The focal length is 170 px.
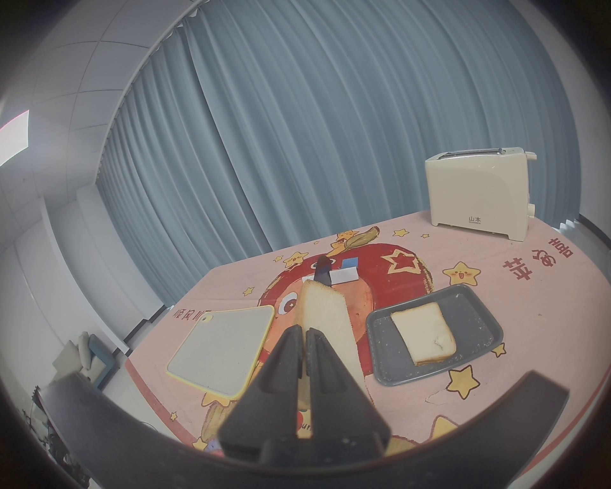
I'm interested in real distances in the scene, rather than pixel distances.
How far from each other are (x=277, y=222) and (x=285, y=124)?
0.619m

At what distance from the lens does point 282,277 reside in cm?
43.7

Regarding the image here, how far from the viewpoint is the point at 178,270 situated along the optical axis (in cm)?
172.7

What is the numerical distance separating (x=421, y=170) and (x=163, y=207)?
2162mm

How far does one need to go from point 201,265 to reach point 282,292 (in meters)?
1.588

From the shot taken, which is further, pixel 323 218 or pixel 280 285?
pixel 323 218

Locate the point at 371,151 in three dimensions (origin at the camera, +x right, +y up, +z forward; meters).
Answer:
(0.354, 0.496, 0.772)

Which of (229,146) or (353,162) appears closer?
(353,162)

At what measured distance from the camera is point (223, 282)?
0.561m

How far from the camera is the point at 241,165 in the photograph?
968mm

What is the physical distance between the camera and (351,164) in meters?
0.837

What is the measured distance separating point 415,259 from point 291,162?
2.891ft

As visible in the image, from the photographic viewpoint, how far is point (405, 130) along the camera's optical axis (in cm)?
67.0

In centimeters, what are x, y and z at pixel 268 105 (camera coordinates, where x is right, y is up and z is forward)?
(-21.0, 80.8, 77.5)

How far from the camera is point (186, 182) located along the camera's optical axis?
3.828 ft

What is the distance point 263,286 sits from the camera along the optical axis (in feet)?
1.419

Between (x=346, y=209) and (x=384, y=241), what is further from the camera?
(x=346, y=209)
